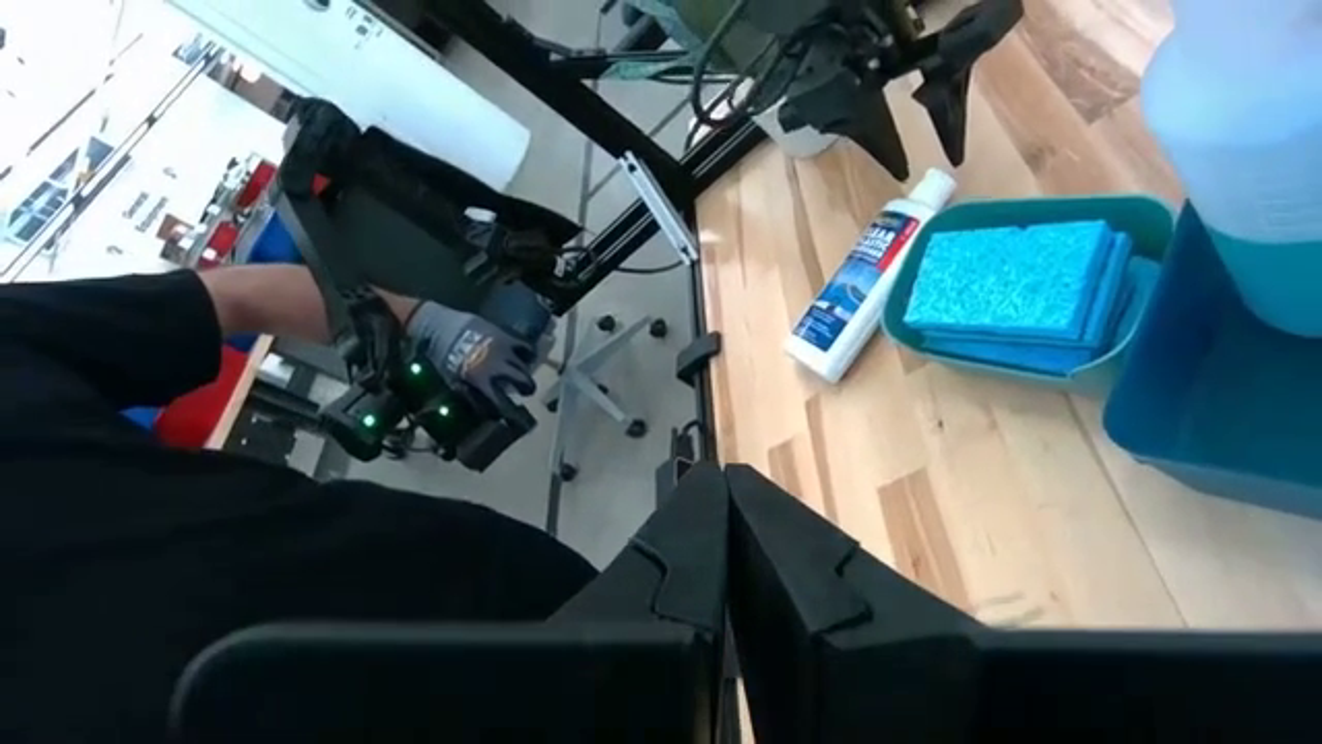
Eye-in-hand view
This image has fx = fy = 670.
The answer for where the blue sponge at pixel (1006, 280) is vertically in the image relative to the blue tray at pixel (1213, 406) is up.
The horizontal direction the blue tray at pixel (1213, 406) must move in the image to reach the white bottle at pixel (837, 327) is left.
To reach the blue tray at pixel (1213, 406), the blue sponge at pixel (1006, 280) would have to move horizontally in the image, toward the right.
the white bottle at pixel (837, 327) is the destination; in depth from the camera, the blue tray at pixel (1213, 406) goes farther
